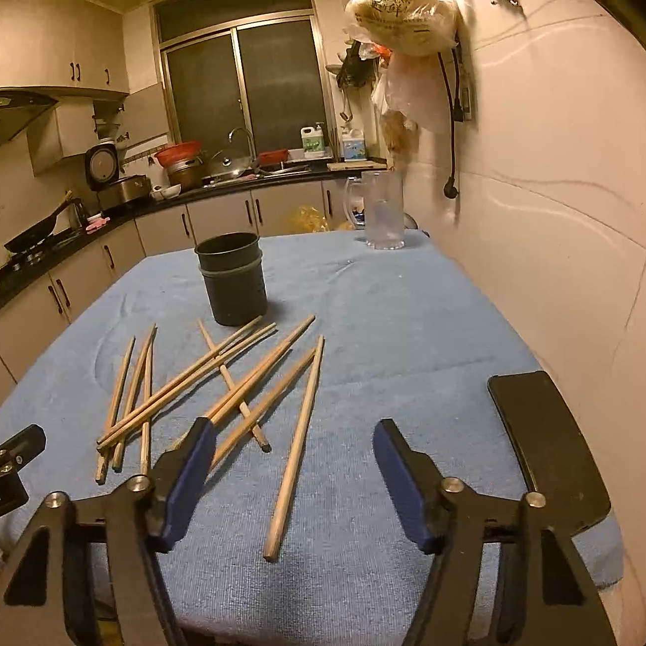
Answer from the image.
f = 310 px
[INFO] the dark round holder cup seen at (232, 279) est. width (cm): 7
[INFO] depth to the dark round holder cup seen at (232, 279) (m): 0.35
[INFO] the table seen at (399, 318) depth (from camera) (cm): 35
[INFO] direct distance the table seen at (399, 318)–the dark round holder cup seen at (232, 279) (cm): 20
